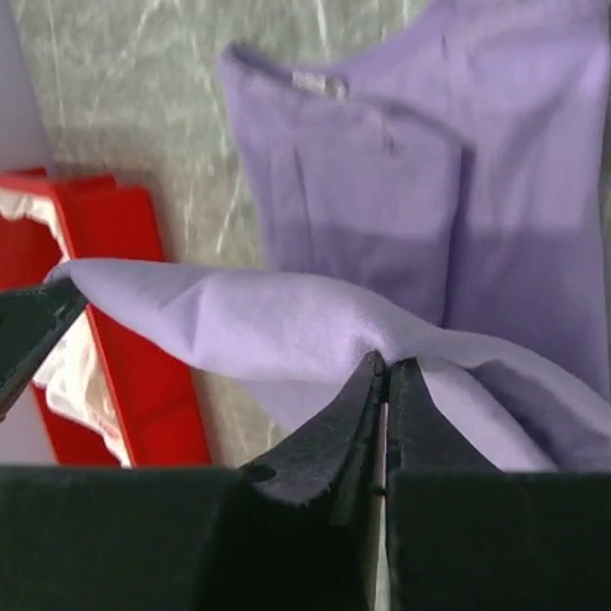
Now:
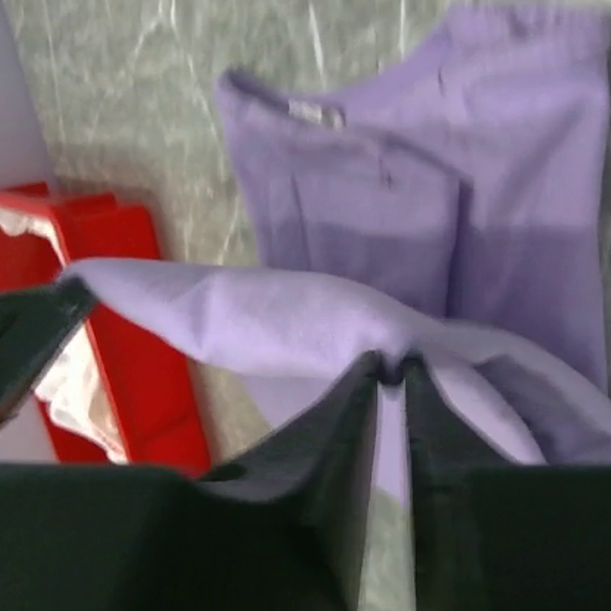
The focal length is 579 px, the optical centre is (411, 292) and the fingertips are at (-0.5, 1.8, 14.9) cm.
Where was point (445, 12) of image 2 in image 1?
out of view
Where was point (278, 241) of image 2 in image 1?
[280, 216]
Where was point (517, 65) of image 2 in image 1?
[520, 24]
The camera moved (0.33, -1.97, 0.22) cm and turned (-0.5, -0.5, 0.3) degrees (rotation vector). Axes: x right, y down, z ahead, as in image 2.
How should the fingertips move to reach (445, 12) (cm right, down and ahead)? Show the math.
Same point in image 1: out of view, so can't triangulate
Depth by eye ~ 24.6 cm
Right of the camera = (x - centre x) * depth / focal length = (445 - 411) * 24.6 / 579 = 1.4 cm
Down from the camera = (y - centre y) * depth / focal length = (12 - 292) * 24.6 / 579 = -11.9 cm
Offset = (right, down, depth) - fingertips = (1.4, -11.9, 24.6) - (-0.5, 1.8, 14.9) = (1.9, -13.7, 9.7) cm
If I closed now, would that point be between the fingertips? no
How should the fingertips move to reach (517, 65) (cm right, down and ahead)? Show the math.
Same point in image 1: (520, 24)
Lens distortion: small
Without the rotation = (520, 24) rotated by (0.5, 0.5, -0.3) degrees = (524, 17)
Parallax in y = 17 - 65 = -48 px
Pixels from centre = 17 - 292 = -275 px
Depth = (focal length * move down - pixels from centre * move ahead) / parallax = (579 * (-1.97) - (-275) * 0.22) / (-48) = (-1140.63 - (-60.5)) / (-48) = -1080.13 / (-48) = 22.5 cm
Right of the camera = (x - centre x) * depth / focal length = (517 - 411) * 22.5 / 579 = 4.1 cm
Down from the camera = (y - centre y) * depth / focal length = (65 - 292) * 22.5 / 579 = -8.8 cm
Offset = (right, down, depth) - fingertips = (4.1, -8.8, 22.5) - (-0.5, 1.8, 14.9) = (4.6, -10.6, 7.6) cm
If I closed now, would that point be between the fingertips? no
